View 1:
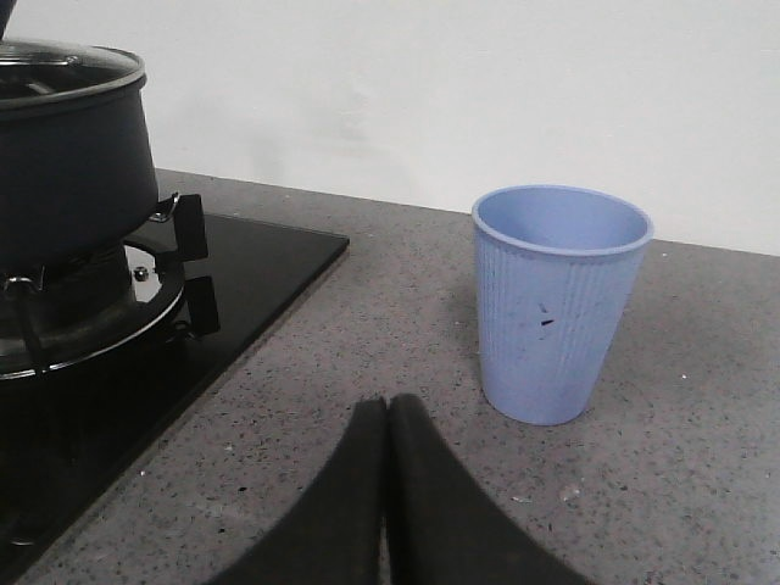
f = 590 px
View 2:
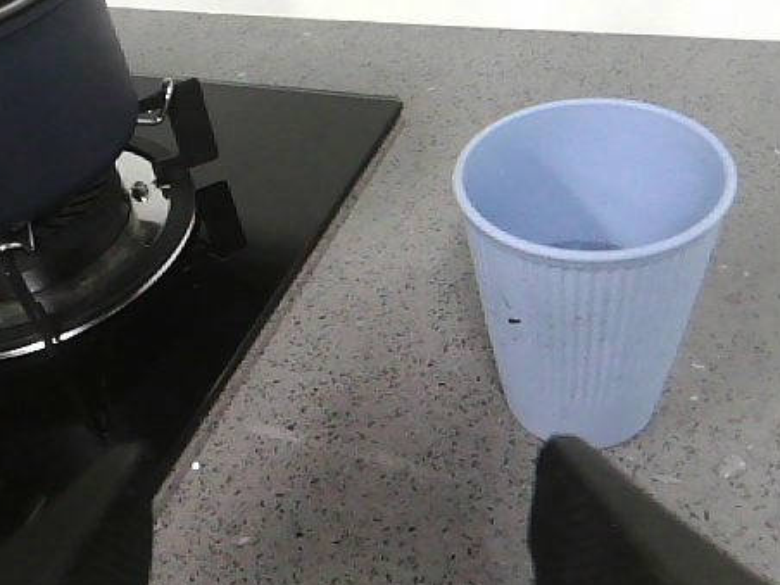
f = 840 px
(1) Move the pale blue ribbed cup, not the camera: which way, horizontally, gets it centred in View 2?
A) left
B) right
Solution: A)
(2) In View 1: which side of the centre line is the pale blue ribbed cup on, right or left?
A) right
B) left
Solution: A)
